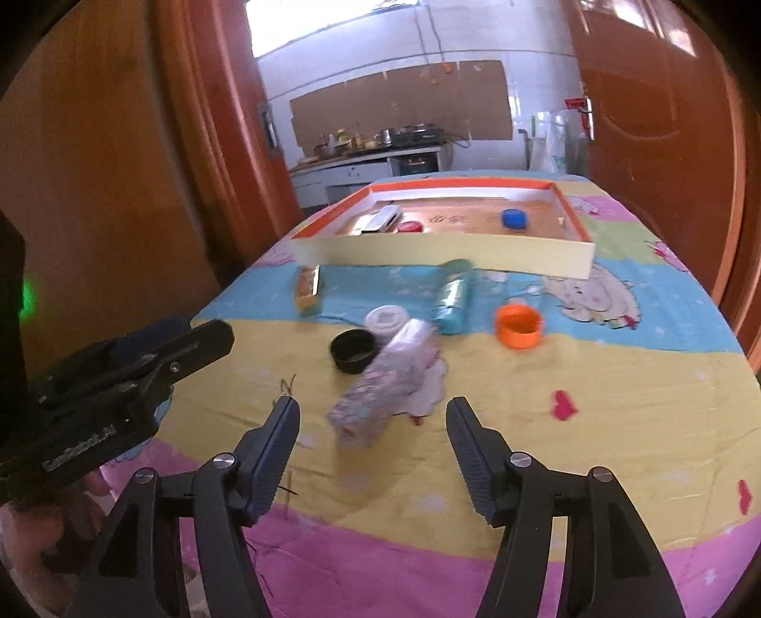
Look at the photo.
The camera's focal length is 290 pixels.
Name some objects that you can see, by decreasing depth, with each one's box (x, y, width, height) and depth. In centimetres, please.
silver metal object: [374, 128, 22, 18], 194.8 cm
silver metal object: [361, 203, 41, 31], 34.9 cm
silver metal object: [257, 102, 24, 54], 34.9 cm
red bottle cap: [396, 221, 28, 12], 30.9 cm
blue bottle cap: [501, 209, 26, 21], 28.4 cm
small gold box: [294, 266, 26, 47], 22.6 cm
white bottle cap: [364, 305, 45, 42], 18.8 cm
teal bottle: [431, 259, 43, 76], 18.7 cm
black bottle cap: [330, 329, 49, 46], 18.2 cm
orange bottle cap: [495, 304, 48, 45], 16.8 cm
silver metal object: [509, 452, 23, 16], 7.0 cm
silver metal object: [213, 453, 22, 16], 6.9 cm
silver metal object: [592, 466, 21, 17], 5.6 cm

